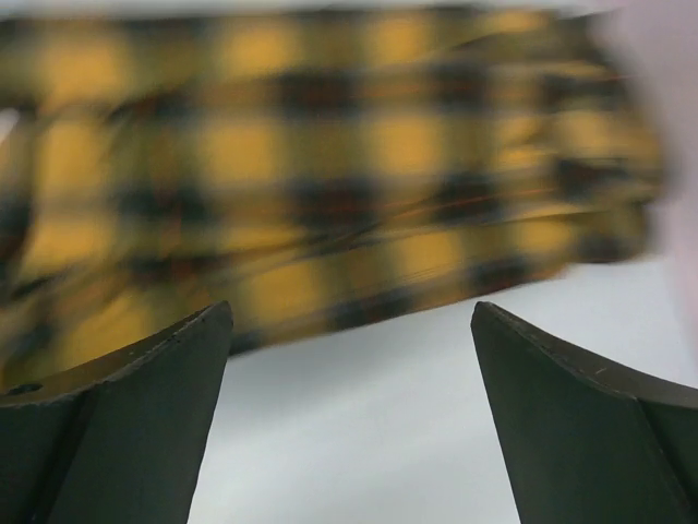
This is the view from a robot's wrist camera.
Weighing pixel (401, 165) against pixel (200, 477) for camera distance, the nearer is pixel (200, 477).
Of pixel (224, 323) and pixel (429, 248), the one farther from the camera is pixel (429, 248).
The segment joining pixel (429, 248) and pixel (418, 460) has a length of 0.194 m.
Between pixel (418, 460) and pixel (596, 129), the one that comes first in depth is pixel (418, 460).
The actual distance between pixel (224, 323) and pixel (401, 165) is close to 0.279 m.
In this image, the depth of pixel (199, 177) is roughly 0.337 m.
